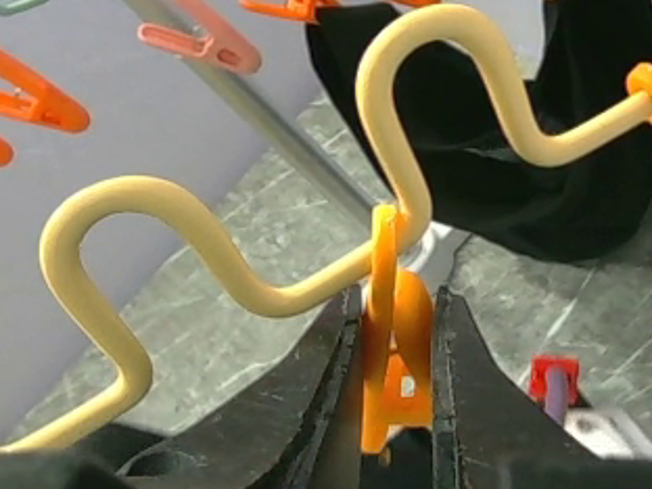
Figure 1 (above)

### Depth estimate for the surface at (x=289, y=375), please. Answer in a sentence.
In camera coordinates, the surface at (x=289, y=375) has a depth of 10.3 centimeters.

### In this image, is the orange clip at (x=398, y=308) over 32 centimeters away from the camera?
no

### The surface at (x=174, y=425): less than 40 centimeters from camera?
no

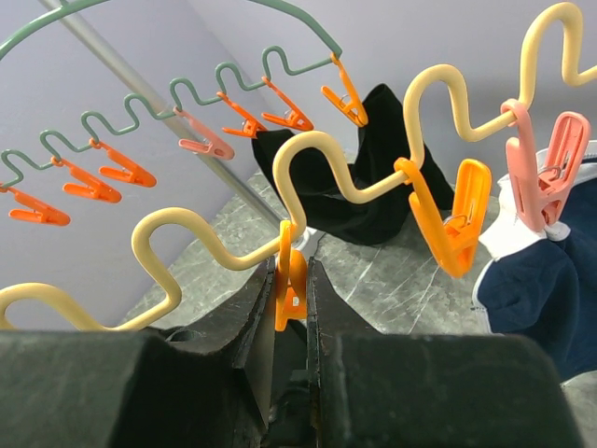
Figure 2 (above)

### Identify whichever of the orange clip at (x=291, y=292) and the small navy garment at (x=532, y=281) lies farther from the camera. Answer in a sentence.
Between the orange clip at (x=291, y=292) and the small navy garment at (x=532, y=281), the greater distance from the camera belongs to the small navy garment.

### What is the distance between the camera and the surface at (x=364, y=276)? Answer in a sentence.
Seen from the camera, the surface at (x=364, y=276) lies at a depth of 53.8 centimeters.

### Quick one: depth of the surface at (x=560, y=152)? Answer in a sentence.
The surface at (x=560, y=152) lies at roughly 16.9 centimeters from the camera.

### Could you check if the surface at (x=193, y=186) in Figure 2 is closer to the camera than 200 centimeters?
yes

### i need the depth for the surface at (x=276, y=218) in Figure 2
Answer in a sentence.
Measured from the camera, the surface at (x=276, y=218) in Figure 2 is 58.2 centimeters away.

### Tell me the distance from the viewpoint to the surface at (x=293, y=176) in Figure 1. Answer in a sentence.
Measured from the camera, the surface at (x=293, y=176) in Figure 1 is 84.6 centimeters away.

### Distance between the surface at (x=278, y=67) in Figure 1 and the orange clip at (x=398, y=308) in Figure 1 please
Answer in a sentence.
In the real scene, the surface at (x=278, y=67) in Figure 1 and the orange clip at (x=398, y=308) in Figure 1 are separated by 78.8 centimeters, point to point.

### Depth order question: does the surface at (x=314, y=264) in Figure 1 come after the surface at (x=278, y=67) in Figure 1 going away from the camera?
no

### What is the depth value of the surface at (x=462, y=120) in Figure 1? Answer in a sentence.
The surface at (x=462, y=120) in Figure 1 appears at a camera distance of 43.5 centimeters.

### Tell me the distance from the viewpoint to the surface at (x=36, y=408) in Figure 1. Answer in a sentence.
The distance from the camera to the surface at (x=36, y=408) in Figure 1 comes out to 90.7 centimeters.

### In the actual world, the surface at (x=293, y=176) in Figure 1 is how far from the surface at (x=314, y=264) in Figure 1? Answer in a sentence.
Between the surface at (x=293, y=176) in Figure 1 and the surface at (x=314, y=264) in Figure 1, the distance is 14.1 centimeters.

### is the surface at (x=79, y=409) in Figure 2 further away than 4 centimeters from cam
no

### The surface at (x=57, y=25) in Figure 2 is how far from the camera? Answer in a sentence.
The surface at (x=57, y=25) in Figure 2 lies at roughly 63.5 centimeters from the camera.

